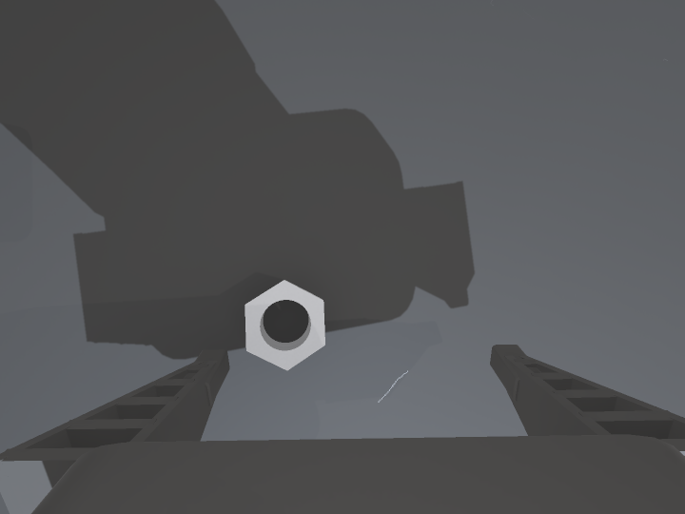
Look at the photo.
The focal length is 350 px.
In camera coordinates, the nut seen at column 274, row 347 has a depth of 4.6 inches.
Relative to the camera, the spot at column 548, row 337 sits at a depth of 5.7 inches.
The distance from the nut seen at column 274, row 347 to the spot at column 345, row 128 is 3.4 inches.
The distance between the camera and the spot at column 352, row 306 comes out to 5.2 inches.
